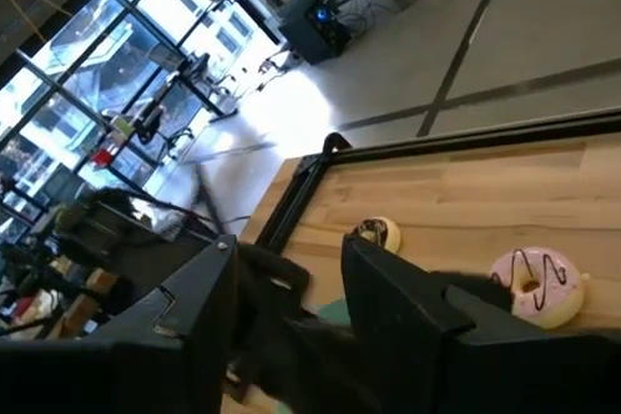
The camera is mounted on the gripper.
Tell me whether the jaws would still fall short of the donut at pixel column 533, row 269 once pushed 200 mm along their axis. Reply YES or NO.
YES

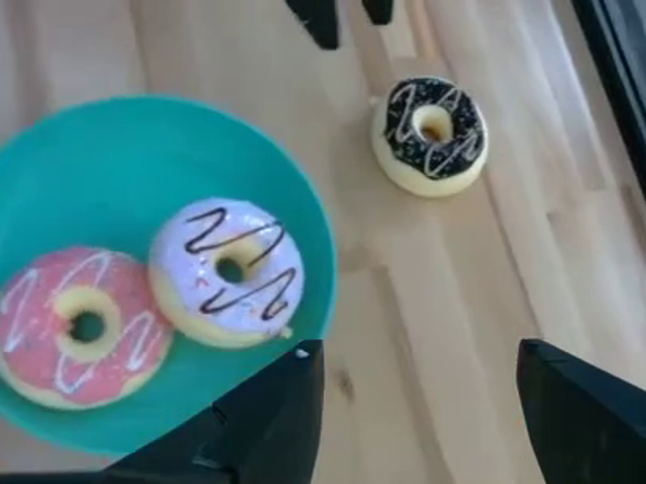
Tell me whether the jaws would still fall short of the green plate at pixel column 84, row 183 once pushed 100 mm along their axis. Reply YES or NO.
YES

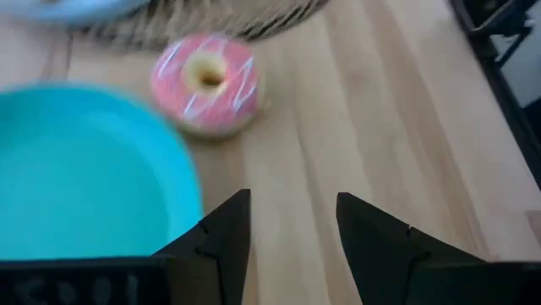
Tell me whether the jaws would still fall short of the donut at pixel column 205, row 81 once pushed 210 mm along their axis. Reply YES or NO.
NO

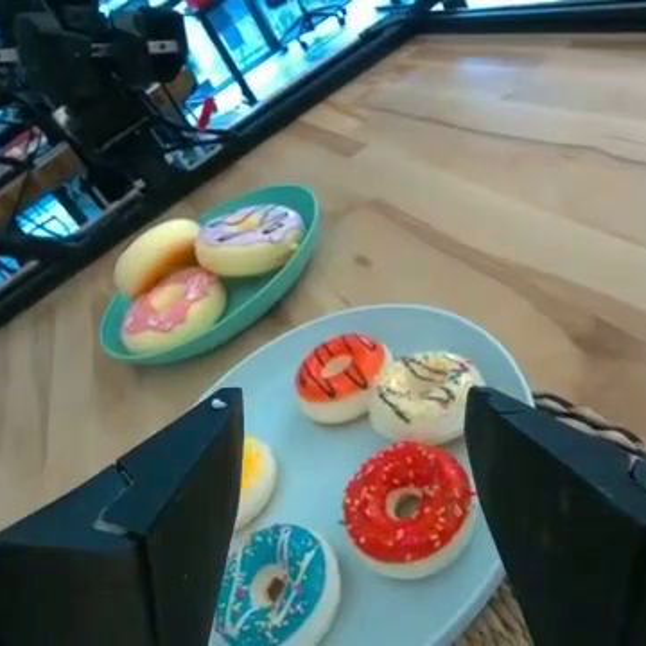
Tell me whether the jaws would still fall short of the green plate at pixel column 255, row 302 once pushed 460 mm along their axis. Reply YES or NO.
NO

